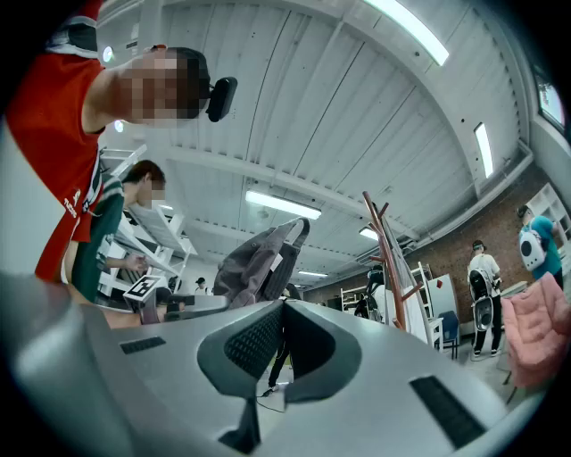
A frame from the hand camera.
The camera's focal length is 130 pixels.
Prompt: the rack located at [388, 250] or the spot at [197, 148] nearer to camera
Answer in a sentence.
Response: The rack located at [388, 250] and the spot at [197, 148] differ in depth, and the closer of them is the rack located at [388, 250].

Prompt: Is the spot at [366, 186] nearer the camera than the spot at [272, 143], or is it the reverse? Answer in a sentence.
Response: Between the spot at [366, 186] and the spot at [272, 143], the one more in the foreground is the spot at [272, 143].

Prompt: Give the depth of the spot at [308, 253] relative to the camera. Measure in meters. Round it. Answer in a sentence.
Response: The spot at [308, 253] appears at a camera distance of 3.9 meters.

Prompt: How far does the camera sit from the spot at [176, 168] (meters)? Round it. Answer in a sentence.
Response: Seen from the camera, the spot at [176, 168] lies at a depth of 1.9 meters.

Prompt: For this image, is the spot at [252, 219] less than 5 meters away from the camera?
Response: yes

